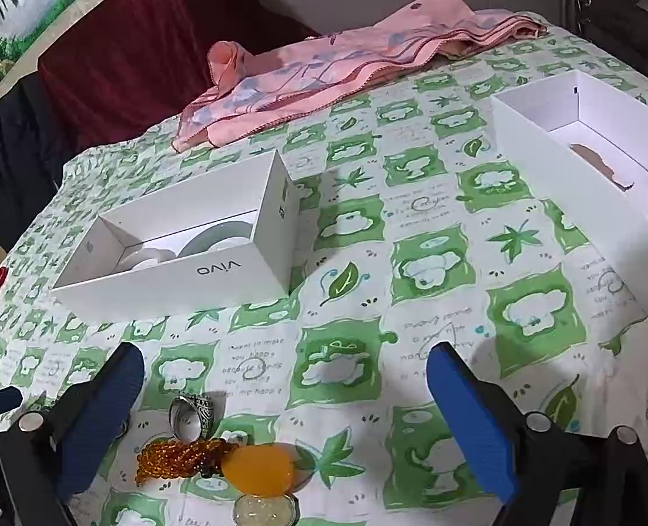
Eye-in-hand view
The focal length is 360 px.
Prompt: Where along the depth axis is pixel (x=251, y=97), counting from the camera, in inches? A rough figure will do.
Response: 18 inches

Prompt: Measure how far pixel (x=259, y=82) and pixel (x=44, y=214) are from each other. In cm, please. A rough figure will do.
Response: 49 centimeters

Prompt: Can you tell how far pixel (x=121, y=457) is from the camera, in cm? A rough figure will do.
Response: 15 centimeters

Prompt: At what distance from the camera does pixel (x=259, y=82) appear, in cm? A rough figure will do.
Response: 47 centimeters

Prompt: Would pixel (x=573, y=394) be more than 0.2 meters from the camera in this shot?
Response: no

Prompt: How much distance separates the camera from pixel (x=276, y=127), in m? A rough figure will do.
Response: 0.38 meters

